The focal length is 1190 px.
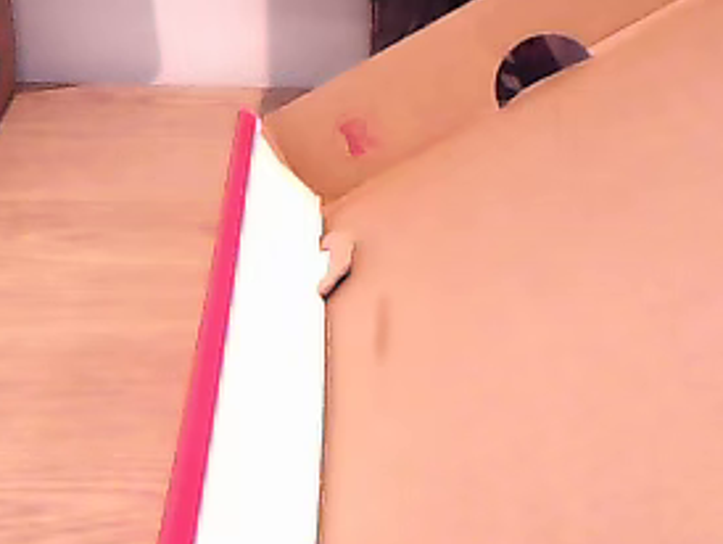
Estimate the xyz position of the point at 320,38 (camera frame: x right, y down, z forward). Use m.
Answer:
(-0.020, -0.119, 0.625)

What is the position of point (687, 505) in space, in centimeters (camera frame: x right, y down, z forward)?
(7.1, 5.1, 25.3)

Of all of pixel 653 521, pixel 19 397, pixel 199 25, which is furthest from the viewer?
pixel 199 25

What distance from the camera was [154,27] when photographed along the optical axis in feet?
2.02

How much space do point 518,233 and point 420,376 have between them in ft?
0.21

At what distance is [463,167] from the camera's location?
44.8cm

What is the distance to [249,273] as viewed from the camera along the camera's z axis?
0.39 metres

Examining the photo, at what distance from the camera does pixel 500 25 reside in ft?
1.53

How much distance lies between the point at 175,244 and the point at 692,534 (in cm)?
27.7

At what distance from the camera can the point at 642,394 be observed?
29.0 centimetres

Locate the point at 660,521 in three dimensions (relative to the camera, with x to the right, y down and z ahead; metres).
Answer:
(0.066, 0.055, 0.255)

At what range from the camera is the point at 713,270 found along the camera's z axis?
0.31 m

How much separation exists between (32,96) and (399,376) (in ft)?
1.05

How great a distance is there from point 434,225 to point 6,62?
259mm

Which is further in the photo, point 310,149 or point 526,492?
point 310,149

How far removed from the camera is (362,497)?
0.32 m

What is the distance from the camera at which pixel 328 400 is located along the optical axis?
14.60 inches

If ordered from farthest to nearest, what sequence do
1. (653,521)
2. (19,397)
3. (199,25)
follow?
(199,25) → (19,397) → (653,521)

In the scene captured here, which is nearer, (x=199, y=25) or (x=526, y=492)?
(x=526, y=492)

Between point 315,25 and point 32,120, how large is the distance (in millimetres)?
146

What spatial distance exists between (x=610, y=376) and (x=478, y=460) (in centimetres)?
4.1

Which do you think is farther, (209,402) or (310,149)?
(310,149)

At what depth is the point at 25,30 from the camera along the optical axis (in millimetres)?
614
